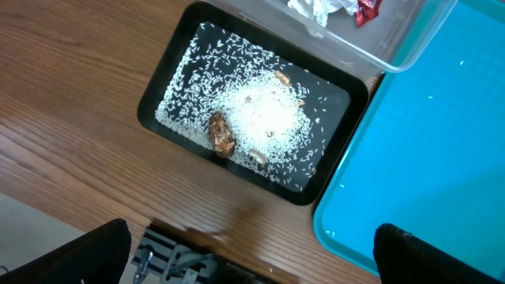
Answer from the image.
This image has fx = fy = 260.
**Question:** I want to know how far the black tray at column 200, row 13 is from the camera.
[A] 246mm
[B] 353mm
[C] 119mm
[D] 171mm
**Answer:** [B]

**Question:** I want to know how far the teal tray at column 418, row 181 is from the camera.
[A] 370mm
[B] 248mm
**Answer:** [A]

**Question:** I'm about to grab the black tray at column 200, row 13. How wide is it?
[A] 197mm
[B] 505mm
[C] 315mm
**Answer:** [A]

